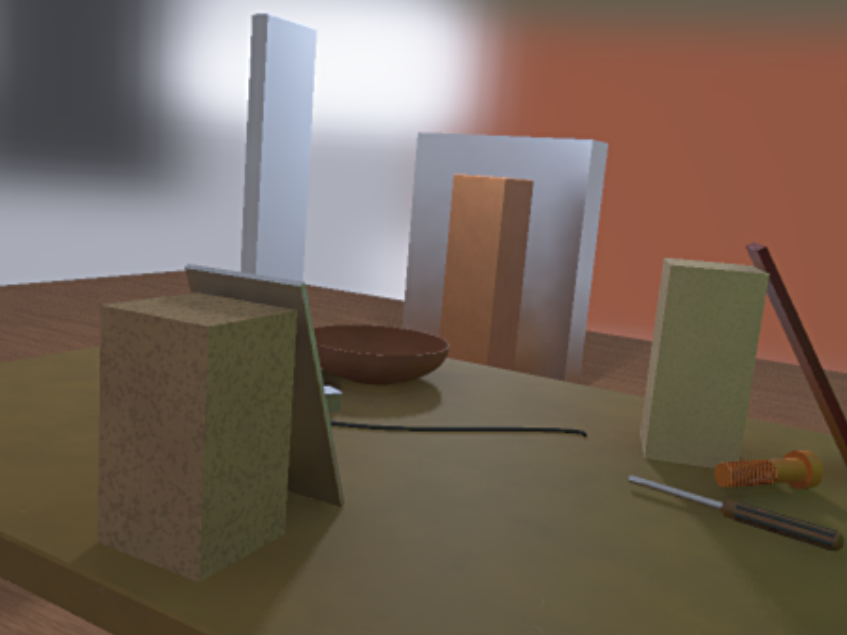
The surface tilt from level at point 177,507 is 90°.
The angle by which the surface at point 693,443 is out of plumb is 0°.
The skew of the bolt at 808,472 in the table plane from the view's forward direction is 66°.
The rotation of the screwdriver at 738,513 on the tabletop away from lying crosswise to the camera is 37°.
